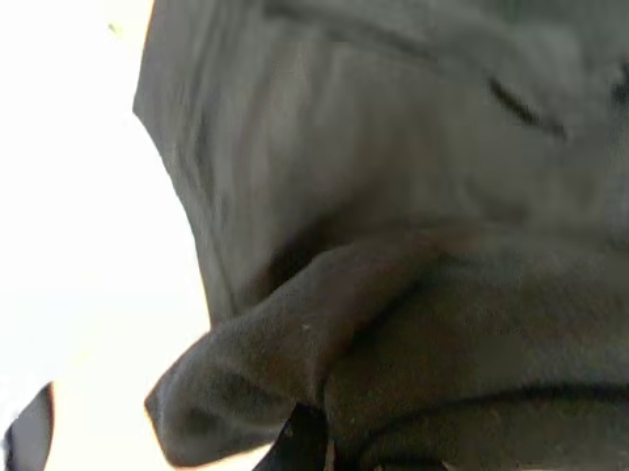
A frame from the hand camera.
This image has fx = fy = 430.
At what distance from the camera does the spot at (151, 445) appear? A rough figure will do. Spell it out. twenty-six centimetres
Which is closest to the camera between the spot at (87, 374) and the spot at (136, 136)? the spot at (136, 136)
Guess how far the spot at (83, 55) is from the lens. A rough figure will do. Spell it out. twenty-one centimetres
Report the depth value at the spot at (101, 223). A rough figure will do. Spell it out. twenty-three centimetres
More than 48 centimetres between the camera and the spot at (39, 272)? (Y/N) N
Can you tell how far the spot at (93, 110) is from the camera? A rough figure will do. Spell it out. twenty-one centimetres
